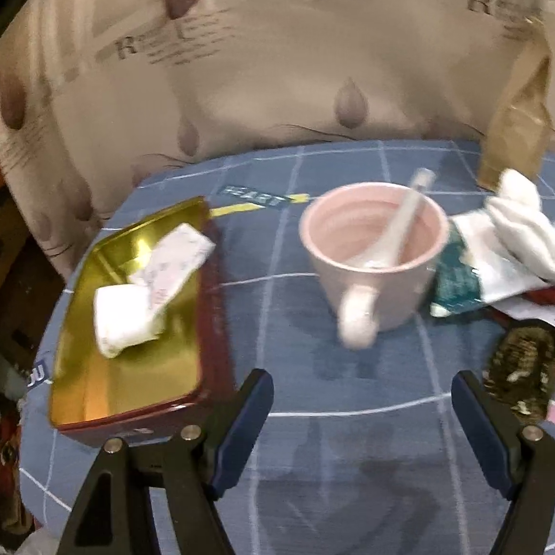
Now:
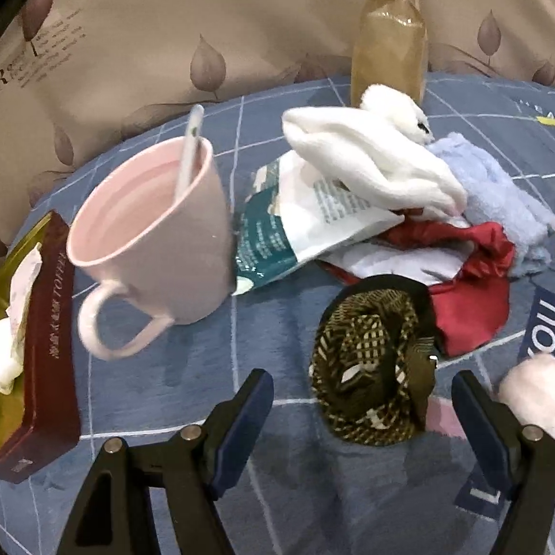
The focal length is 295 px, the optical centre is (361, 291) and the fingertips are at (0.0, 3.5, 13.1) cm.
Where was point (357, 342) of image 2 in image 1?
[520, 357]
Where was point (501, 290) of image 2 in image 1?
out of view
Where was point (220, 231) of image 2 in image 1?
[433, 268]
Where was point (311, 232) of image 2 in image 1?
[494, 284]
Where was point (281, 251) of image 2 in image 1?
[472, 292]
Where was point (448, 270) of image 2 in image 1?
out of view
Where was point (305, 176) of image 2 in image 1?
[487, 242]
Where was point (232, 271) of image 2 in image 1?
[423, 297]
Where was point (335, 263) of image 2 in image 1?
[495, 306]
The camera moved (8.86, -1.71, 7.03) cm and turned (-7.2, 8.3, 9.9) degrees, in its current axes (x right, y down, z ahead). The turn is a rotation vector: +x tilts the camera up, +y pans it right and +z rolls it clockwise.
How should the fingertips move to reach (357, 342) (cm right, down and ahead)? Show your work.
Same point in image 1: (520, 357)
Lens distortion: too large to triangulate
Depth: about 12.5 cm
Right of the camera = (x - centre x) * depth / focal length = (357 - 361) * 12.5 / 295 = -0.2 cm
Down from the camera = (y - centre y) * depth / focal length = (342 - 291) * 12.5 / 295 = 2.2 cm
From the fingertips = (right, down, depth) - fingertips = (-0.2, 2.2, 12.5) - (0.0, 3.5, 13.1) = (-0.2, -1.3, -0.6) cm
Between the fingers? maybe
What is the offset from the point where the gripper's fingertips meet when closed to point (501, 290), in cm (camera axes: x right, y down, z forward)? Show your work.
Same point in image 1: out of view, so can't triangulate
Depth: about 14.3 cm
Right of the camera: about 7.3 cm
Down from the camera: about -0.1 cm
From the fingertips = (right, down, depth) - fingertips = (7.3, -0.1, 14.3) - (0.0, 3.5, 13.1) = (7.3, -3.6, 1.2) cm
Between the fingers? no
